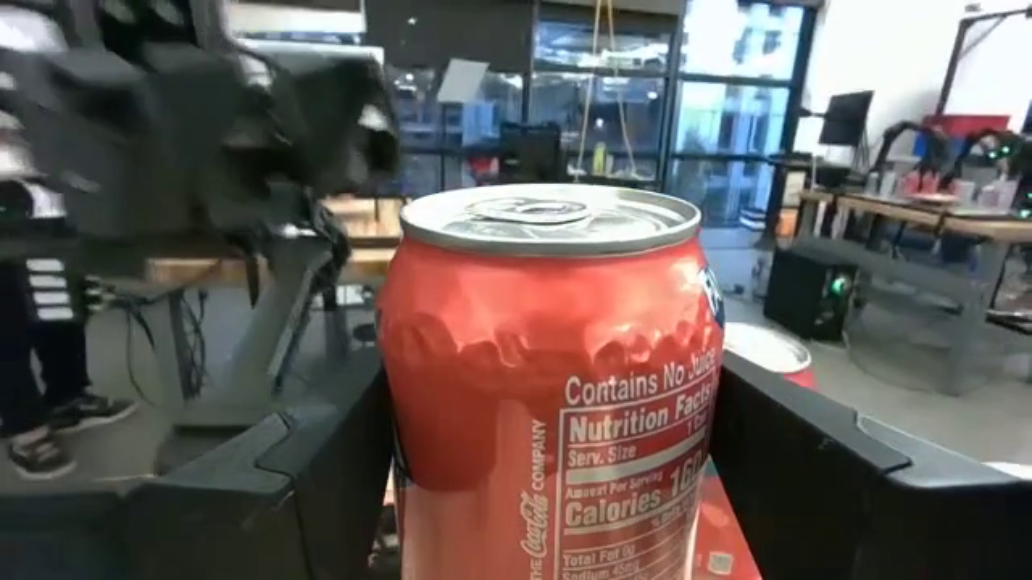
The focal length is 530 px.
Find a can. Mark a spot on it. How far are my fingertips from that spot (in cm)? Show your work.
Where the fingertips would meet: at (563, 374), depth ~ 10.9 cm
Can: at (550, 306), depth ~ 7.2 cm
Ahead = object depth - fingertip depth = 7.2 - 10.9 = -3.7 cm
Right of the fingertips ~ -0.5 cm
Down from the fingertips ~ -1.6 cm
Straight-line distance = sqrt(ahead**2 + right**2 + down**2) = sqrt((-3.7)**2 + (-0.5)**2 + (-1.6)**2) = 4.1 cm
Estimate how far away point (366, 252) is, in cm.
142.5
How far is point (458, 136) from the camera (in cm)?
474.2
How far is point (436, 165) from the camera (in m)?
4.80
